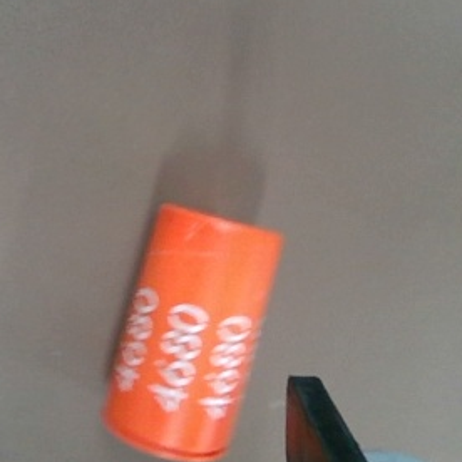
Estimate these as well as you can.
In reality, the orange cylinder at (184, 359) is 4.5 cm wide.
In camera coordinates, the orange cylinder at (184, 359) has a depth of 21.3 cm.
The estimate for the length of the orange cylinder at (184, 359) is 8.1 cm.
